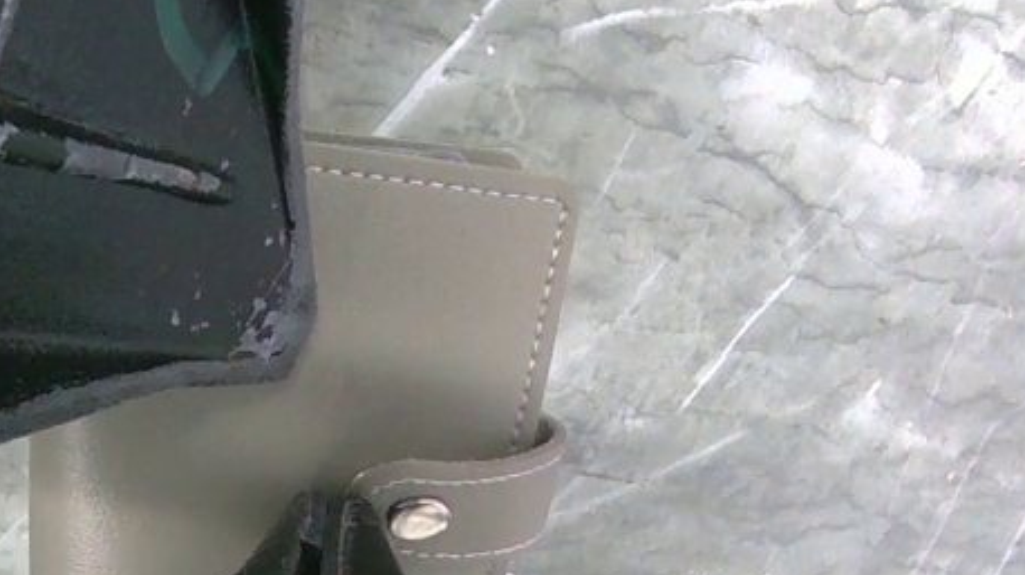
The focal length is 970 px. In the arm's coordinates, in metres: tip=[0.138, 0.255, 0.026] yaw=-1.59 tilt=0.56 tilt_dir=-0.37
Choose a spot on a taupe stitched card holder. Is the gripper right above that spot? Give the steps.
Taupe stitched card holder: at (403, 423)
Going straight down, the gripper lands at: (313, 469)
Error right in the image ≈ 0.012 m
Error up in the image ≈ 0.013 m
Image right, in the arm's axes = (cos(yaw), sin(yaw)) = (cos(-1.59), sin(-1.59)) = (-0.019, -1.000)
Image up, in the arm's axes = (-sin(yaw), cos(yaw)) = (1.000, -0.019)
Move = error right × image right + error up × image up = 0.012 × (-0.019, -1.000) + 0.013 × (1.000, -0.019) = (0.013, -0.012) m
Target = tip + move = (0.138, 0.255) + (0.013, -0.012) = (0.151, 0.243) m
Distance to move = √(0.013² + (-0.012)²) = 0.018 m
Lined up (within 0.02 m)? 0.018 < 0.02, so yes
